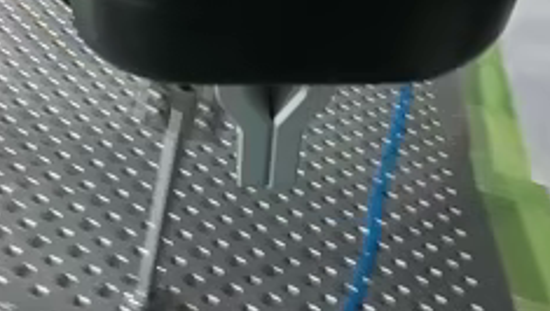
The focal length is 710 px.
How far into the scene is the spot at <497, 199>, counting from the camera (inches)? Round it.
I'd estimate 19 inches.
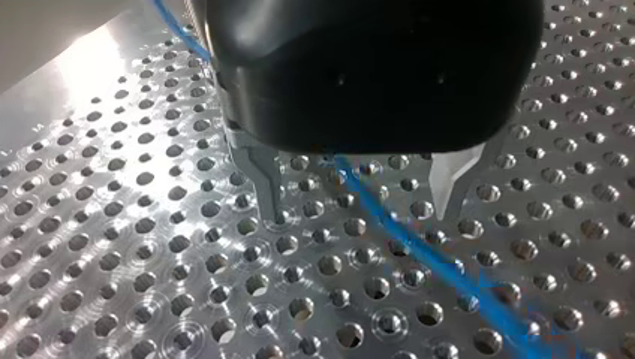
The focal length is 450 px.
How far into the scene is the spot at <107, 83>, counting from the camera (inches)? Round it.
I'd estimate 10 inches.
